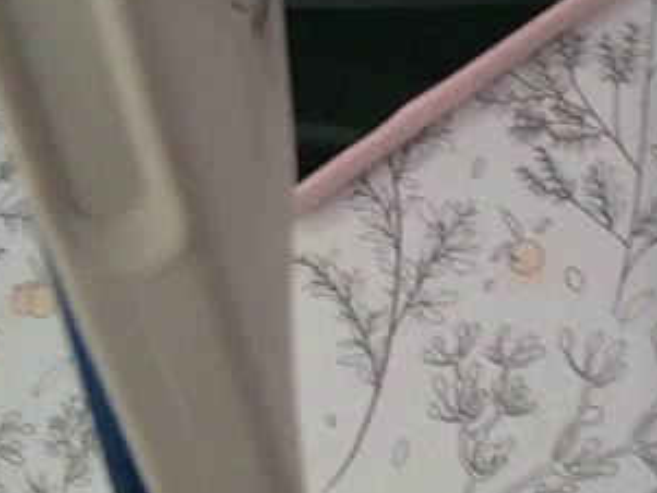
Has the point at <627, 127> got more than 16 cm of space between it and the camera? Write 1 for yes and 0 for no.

1

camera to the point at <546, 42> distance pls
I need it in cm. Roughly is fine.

25 cm

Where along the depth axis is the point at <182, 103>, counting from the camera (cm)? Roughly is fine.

7 cm

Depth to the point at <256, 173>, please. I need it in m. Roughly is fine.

0.09 m

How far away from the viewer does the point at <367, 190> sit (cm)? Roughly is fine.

26 cm

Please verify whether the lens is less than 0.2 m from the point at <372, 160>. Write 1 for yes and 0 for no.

0

